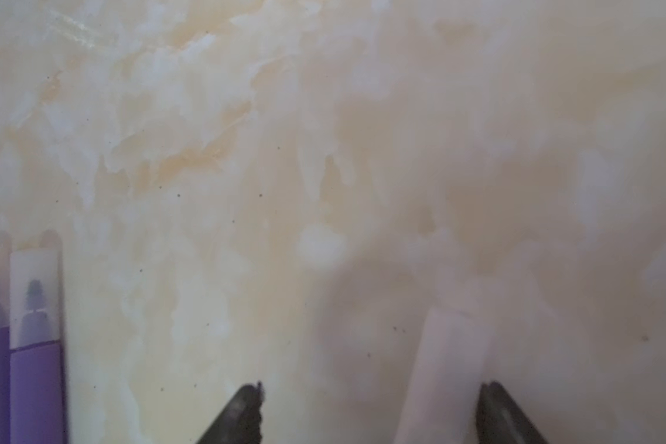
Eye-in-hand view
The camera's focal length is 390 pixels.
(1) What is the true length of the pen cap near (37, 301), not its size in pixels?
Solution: 36 millimetres
